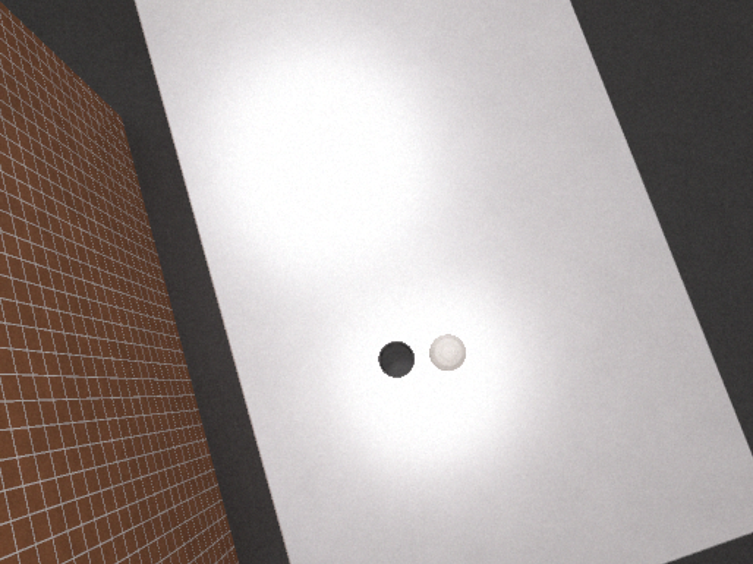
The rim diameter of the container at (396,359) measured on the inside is 3.8 cm.
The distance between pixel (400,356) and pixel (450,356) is 6.6 cm.
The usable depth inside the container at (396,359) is 3.2 cm.
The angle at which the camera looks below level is 80°.
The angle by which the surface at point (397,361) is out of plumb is 90°.
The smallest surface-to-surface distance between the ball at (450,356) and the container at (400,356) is 1.7 cm.
